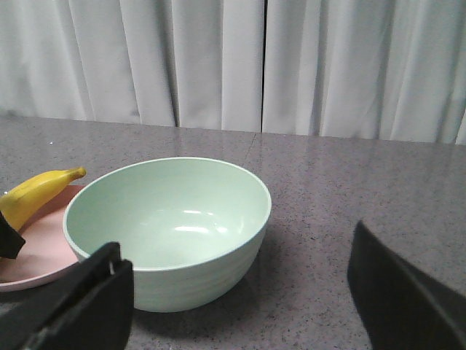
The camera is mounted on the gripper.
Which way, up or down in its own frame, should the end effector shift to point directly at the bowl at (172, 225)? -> down
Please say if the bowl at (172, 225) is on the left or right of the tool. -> left
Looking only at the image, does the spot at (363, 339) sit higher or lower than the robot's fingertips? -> lower
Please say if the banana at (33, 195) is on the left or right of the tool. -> left
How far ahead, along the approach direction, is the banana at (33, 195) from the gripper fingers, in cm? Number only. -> 33
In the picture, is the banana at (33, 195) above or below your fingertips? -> above
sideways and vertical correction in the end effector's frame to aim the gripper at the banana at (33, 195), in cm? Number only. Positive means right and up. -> [-26, -13]
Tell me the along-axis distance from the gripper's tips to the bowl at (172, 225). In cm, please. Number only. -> 29
